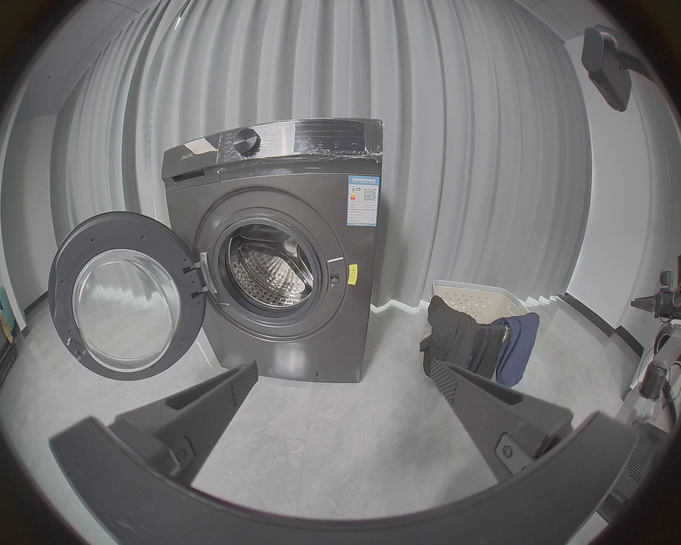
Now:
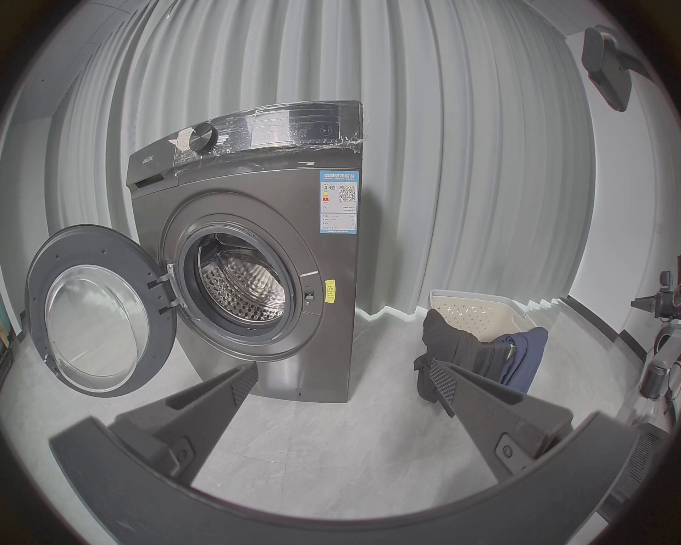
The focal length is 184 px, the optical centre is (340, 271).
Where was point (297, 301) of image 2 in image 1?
[323, 284]
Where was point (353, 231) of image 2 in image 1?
[374, 224]
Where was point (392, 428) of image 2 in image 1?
[401, 406]
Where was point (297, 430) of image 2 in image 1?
[314, 409]
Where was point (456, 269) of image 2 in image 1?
[457, 265]
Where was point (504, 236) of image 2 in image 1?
[502, 234]
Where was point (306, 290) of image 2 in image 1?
[332, 273]
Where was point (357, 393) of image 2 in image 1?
[368, 375]
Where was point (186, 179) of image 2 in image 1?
[228, 176]
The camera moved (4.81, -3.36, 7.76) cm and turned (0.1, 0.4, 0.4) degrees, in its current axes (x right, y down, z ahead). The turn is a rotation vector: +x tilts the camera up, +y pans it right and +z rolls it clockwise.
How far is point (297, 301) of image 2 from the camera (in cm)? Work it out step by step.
Same point in image 1: (323, 284)
Lens distortion: small
Without the rotation = (323, 284) rotated by (-0.1, -0.4, -0.4) degrees = (322, 284)
Disparity in x = 322 - 297 = 25 px
Pixels from centre = 322 - 340 = -18 px
Depth = (focal length · move right - pixels from centre · move ahead) / disparity = (184 · 4.81 - (-18) · 7.76) / 25 = (885.04 - (-139.68)) / 25 = 1024.72 / 25 = 41.0 cm
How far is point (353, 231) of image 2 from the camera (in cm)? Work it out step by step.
Same point in image 1: (374, 224)
Lens distortion: small
Without the rotation = (374, 224) rotated by (-0.1, -0.4, -0.4) degrees = (372, 224)
Disparity in x = 372 - 353 = 19 px
Pixels from centre = 372 - 340 = 32 px
Depth = (focal length · move right - pixels from centre · move ahead) / disparity = (184 · 4.81 - 32 · 7.76) / 19 = (885.04 - 248.32) / 19 = 636.72 / 19 = 33.5 cm
